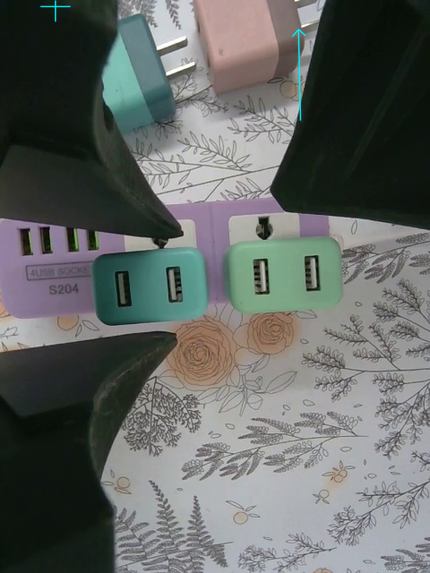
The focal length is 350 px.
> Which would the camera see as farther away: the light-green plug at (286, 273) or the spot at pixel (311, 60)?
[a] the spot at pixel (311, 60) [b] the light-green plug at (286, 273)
b
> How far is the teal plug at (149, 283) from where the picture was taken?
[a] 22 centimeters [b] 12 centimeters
b
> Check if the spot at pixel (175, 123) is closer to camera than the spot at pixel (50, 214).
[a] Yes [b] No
b
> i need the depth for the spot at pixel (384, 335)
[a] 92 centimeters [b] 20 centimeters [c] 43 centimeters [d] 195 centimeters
b
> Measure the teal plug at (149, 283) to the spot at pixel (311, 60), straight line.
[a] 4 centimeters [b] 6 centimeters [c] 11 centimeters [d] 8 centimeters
d
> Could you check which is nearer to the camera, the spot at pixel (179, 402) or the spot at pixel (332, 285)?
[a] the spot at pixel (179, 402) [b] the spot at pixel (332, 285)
b
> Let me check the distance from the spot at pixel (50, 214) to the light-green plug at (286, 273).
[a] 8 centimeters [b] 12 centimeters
a
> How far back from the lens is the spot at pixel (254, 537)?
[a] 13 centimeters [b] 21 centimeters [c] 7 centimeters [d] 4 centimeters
b
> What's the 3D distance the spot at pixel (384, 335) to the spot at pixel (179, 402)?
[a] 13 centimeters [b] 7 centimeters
a
